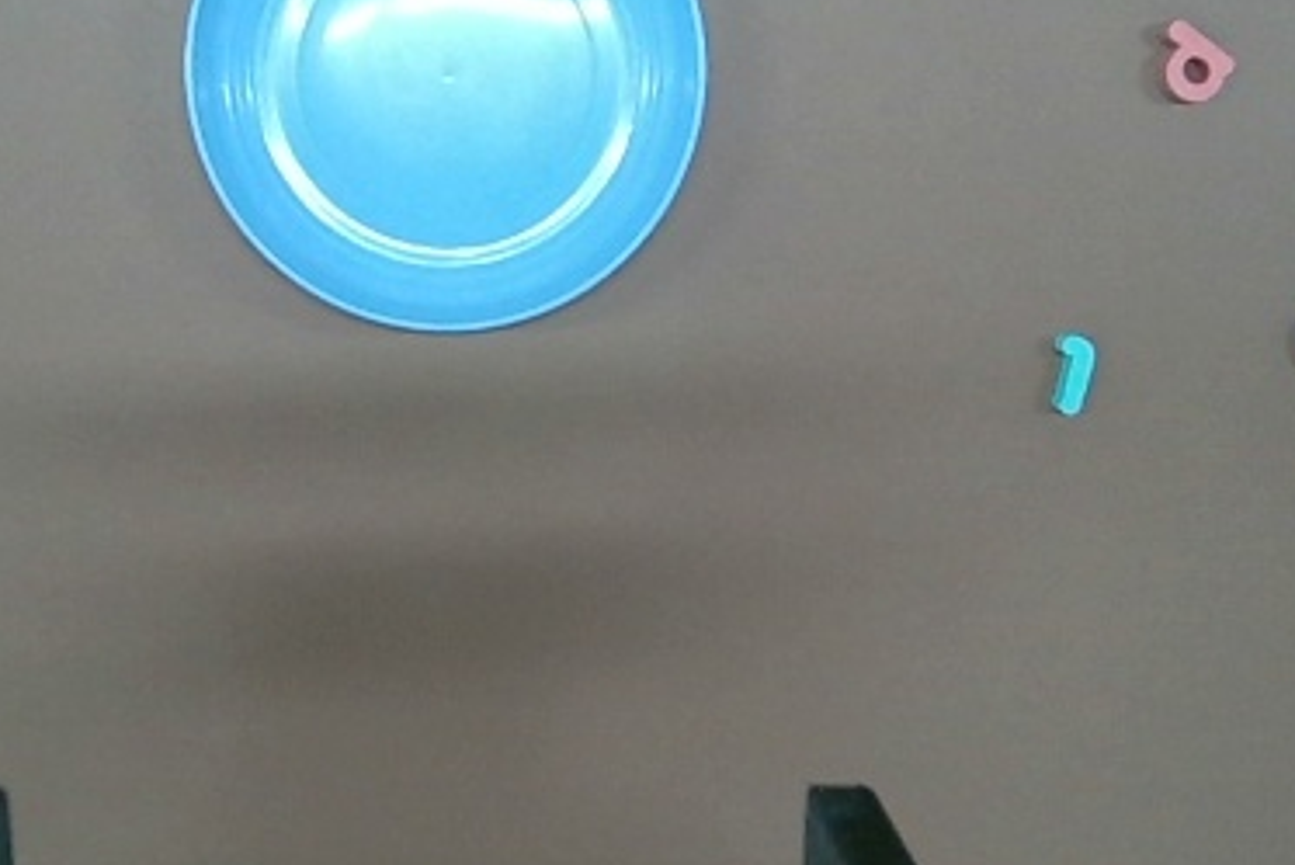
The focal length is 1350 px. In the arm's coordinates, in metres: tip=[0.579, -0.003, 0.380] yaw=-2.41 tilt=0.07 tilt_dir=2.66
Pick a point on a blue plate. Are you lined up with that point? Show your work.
Blue plate: at (446, 67)
Going straight down, the gripper lands at: (446, 321)
Error right in the picture ≈ 0.002 m
Error up in the picture ≈ 0.098 m
Picture right, in the arm's axes = (cos(yaw), sin(yaw)) = (cos(-2.41), sin(-2.41)) = (-0.744, -0.668)
Picture up, in the arm's axes = (-sin(yaw), cos(yaw)) = (0.668, -0.744)
Move = error right × picture right + error up × picture up = 0.002 × (-0.744, -0.668) + 0.098 × (0.668, -0.744) = (0.064, -0.074) m
Target = tip + move = (0.579, -0.003) + (0.064, -0.074) = (0.643, -0.077) m
Distance to move = √(0.064² + (-0.074)²) = 0.098 m
Lined up (within 0.02 m)? 0.098 ≥ 0.02, so no
